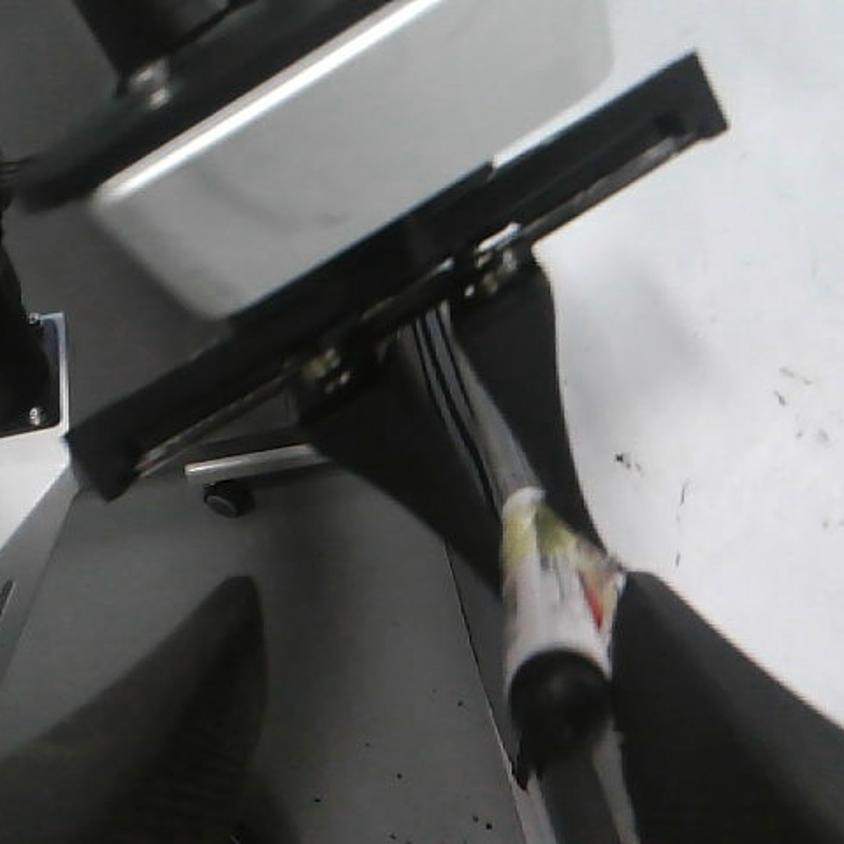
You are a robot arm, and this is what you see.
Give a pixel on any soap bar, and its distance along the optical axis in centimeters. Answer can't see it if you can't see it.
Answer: can't see it
